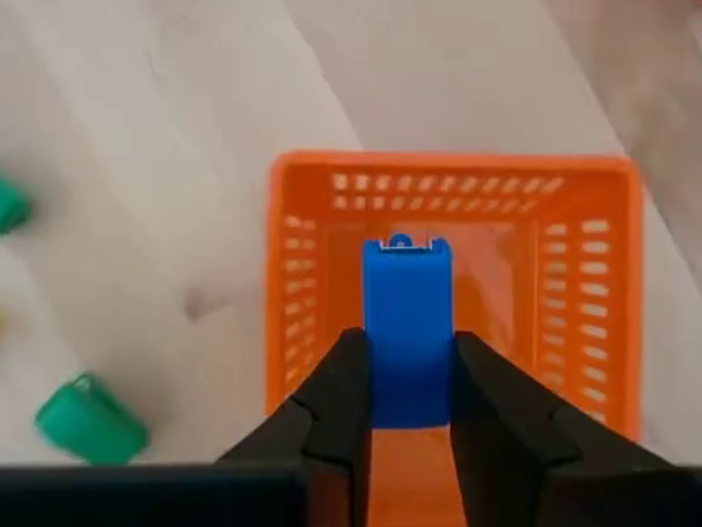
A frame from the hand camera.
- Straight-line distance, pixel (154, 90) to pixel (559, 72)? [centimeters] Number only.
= 16.1
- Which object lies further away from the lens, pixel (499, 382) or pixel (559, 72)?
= pixel (559, 72)
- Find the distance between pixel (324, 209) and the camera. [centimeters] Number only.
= 20.0
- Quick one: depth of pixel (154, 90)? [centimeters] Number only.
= 21.4
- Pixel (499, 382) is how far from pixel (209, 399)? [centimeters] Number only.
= 16.1
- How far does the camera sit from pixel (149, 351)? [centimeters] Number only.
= 21.5
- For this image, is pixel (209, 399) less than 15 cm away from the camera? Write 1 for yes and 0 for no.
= 0
